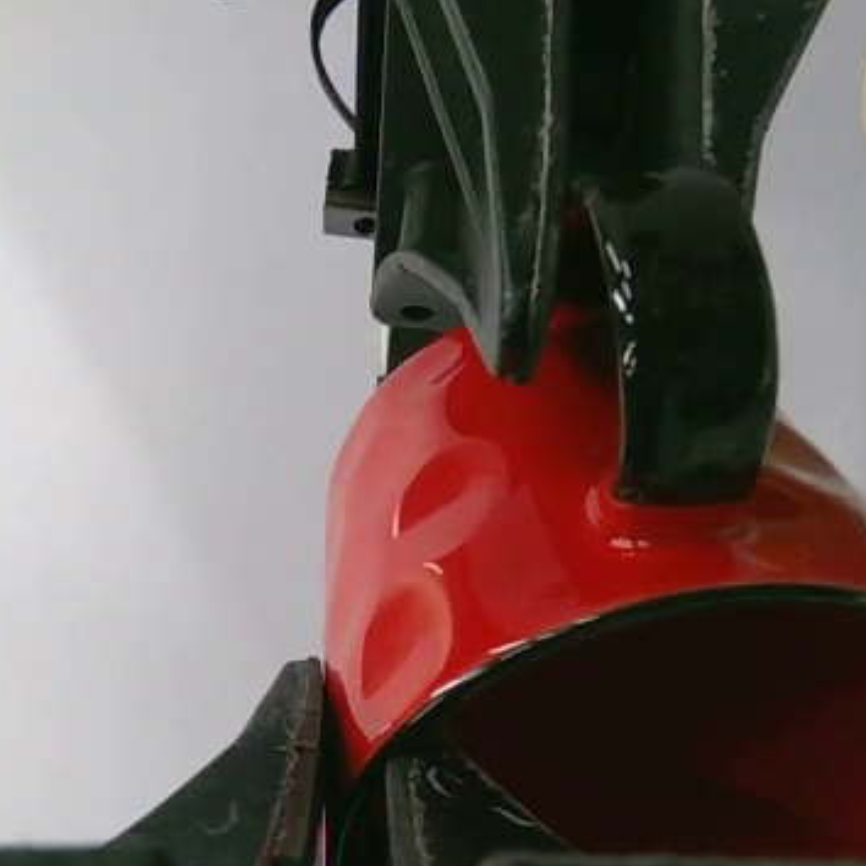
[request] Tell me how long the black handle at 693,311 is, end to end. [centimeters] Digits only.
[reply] 3.4
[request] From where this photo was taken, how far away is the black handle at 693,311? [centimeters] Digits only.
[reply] 8.9
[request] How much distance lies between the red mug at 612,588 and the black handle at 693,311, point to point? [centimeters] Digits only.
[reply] 2.8
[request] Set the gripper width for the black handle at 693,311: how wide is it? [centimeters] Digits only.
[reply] 1.5
